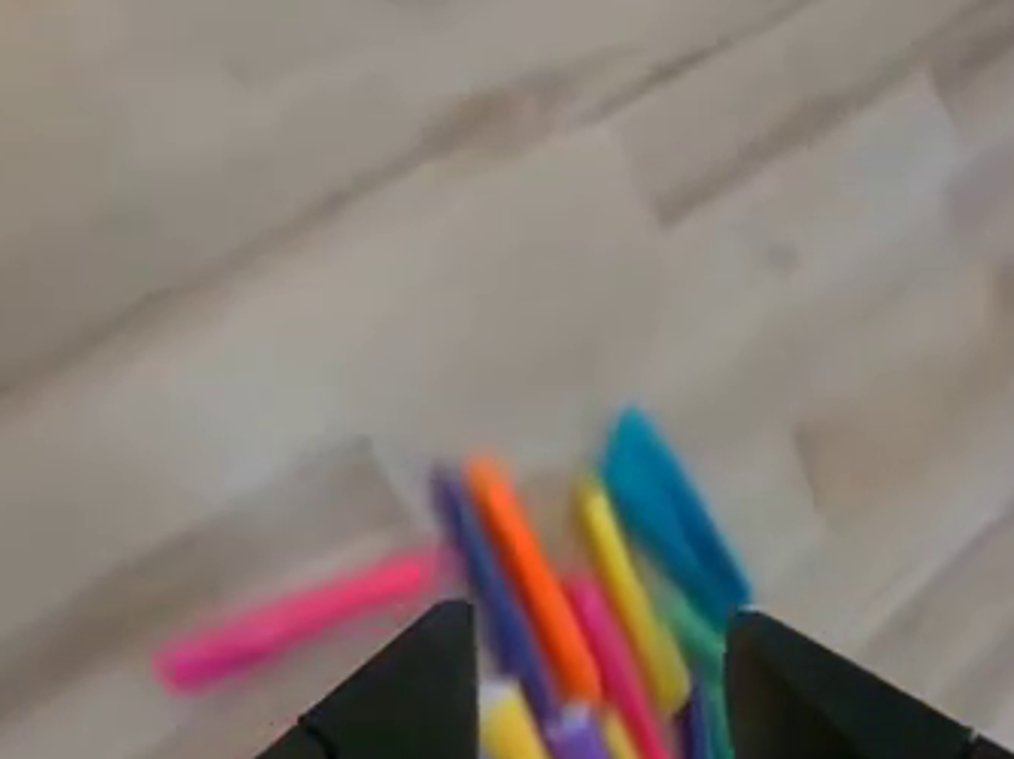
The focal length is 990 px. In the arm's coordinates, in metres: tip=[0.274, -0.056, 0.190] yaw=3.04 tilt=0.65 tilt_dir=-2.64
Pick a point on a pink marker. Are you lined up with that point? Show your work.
Pink marker: pixel (250, 639)
Going straight down, the gripper lands at: (203, 550)
Gap right in the image ≈ 0.010 m
Gap up in the image ≈ -0.024 m
Image right, in the arm's axes = (cos(yaw), sin(yaw)) = (cos(3.04), sin(3.04)) = (-0.995, 0.101)
Image up, in the arm's axes = (-sin(yaw), cos(yaw)) = (-0.101, -0.995)
Move = gap right * image right + gap up * image up = 0.010 * (-0.995, 0.101) + (-0.024) * (-0.101, -0.995) = (-0.008, 0.025) m
New position = tip + move = (0.274, -0.056) + (-0.008, 0.025) = (0.266, -0.031) m
Distance to move = sqrt((-0.008)^2 + 0.025^2) = 0.026 m
Lined up (within 0.02 m)? 0.026 >= 0.02, so no
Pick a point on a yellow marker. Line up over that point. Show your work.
Yellow marker: pixel (669, 681)
Going straight down, the gripper lands at: (203, 550)
Gap right in the image ≈ 0.147 m
Gap up in the image ≈ -0.048 m
Image right, in the arm's axes = (cos(yaw), sin(yaw)) = (cos(3.04), sin(3.04)) = (-0.995, 0.101)
Image up, in the arm's axes = (-sin(yaw), cos(yaw)) = (-0.101, -0.995)
Move = gap right * image right + gap up * image up = 0.147 * (-0.995, 0.101) + (-0.048) * (-0.101, -0.995) = (-0.141, 0.063) m
New position = tip + move = (0.274, -0.056) + (-0.141, 0.063) = (0.133, 0.007) m
Distance to move = sqrt((-0.141)^2 + 0.063^2) = 0.154 m
Already lined up (within 0.02 m)? 0.154 >= 0.02, so no
